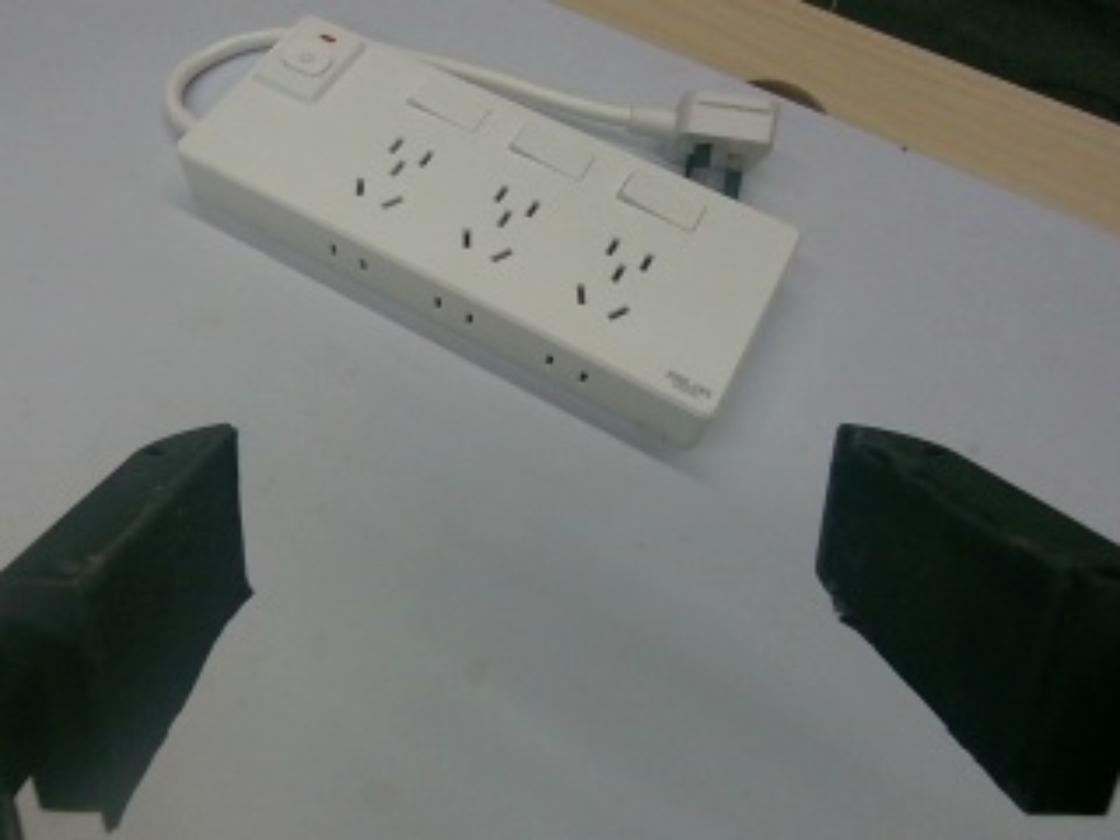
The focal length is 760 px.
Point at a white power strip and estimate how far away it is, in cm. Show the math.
Pixel: (568, 253)
Edges: (231, 88), (746, 342)
Apparent span = √((746 − 231)² + (342 − 88)²) = 574 px
True span ≈ 21.0 cm
Depth = focal length × true span ÷ apparent span = 760 × 21.0 ÷ 574 = 27.8 cm
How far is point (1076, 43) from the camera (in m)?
1.322
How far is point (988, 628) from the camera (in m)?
0.072
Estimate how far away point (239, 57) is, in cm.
32.9
